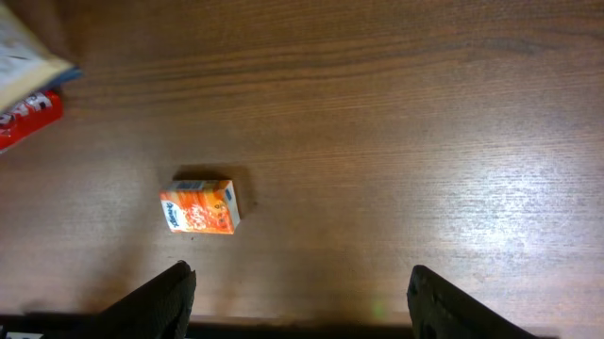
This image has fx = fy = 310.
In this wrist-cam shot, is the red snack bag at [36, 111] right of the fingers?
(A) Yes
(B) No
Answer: (B)
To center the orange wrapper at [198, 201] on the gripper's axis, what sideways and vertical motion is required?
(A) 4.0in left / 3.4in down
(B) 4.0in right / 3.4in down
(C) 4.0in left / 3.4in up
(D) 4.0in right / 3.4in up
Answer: (A)
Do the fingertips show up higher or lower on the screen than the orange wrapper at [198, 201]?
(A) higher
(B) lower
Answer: (B)
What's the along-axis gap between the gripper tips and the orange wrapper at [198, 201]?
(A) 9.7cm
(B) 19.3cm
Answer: (B)
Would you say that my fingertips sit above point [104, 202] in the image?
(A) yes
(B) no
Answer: (B)
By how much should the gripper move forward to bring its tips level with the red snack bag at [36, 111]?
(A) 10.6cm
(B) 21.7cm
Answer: (B)
